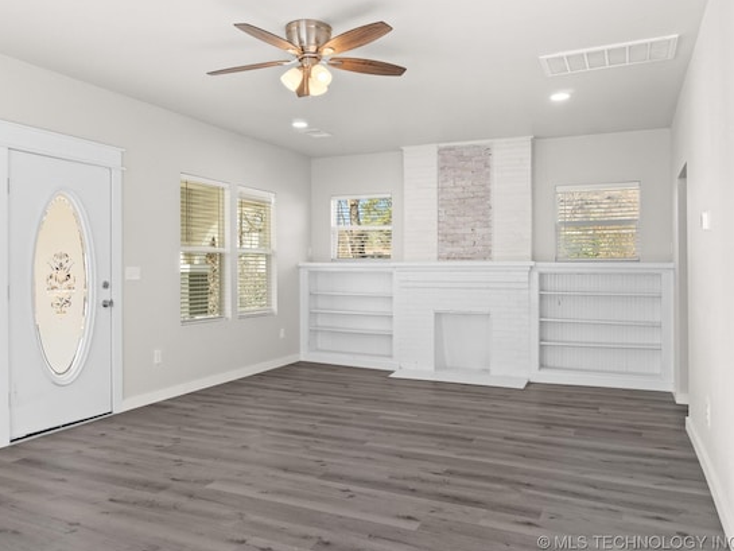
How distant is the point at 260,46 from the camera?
13.0 ft

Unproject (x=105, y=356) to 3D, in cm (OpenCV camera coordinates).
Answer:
(-223, 69, 490)

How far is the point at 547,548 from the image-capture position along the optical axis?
2.62m

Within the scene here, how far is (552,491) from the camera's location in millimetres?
3297

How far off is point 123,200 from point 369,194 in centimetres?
351

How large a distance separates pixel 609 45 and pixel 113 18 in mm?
3215

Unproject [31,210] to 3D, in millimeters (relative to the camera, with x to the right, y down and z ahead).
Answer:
(-2498, -481, 4253)

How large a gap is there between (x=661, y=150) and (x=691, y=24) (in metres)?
3.04

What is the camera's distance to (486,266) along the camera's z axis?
6.75 m

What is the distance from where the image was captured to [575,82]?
478 centimetres

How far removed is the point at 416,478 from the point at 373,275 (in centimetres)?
435

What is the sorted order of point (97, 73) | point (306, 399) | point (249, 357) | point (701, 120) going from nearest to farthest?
1. point (701, 120)
2. point (97, 73)
3. point (306, 399)
4. point (249, 357)

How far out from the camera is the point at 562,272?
21.7 feet

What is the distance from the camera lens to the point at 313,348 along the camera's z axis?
7909 mm

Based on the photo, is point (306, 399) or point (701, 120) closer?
point (701, 120)

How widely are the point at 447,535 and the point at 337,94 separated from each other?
3.73m

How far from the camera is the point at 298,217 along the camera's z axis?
7775mm

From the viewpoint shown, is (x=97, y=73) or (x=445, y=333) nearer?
(x=97, y=73)

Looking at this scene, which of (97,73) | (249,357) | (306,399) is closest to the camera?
(97,73)

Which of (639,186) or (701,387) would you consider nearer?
(701,387)

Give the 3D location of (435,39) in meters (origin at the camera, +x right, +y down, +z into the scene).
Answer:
(0.45, -1.56, 3.85)

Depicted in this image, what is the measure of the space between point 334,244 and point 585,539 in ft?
18.8

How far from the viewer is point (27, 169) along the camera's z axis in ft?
13.9
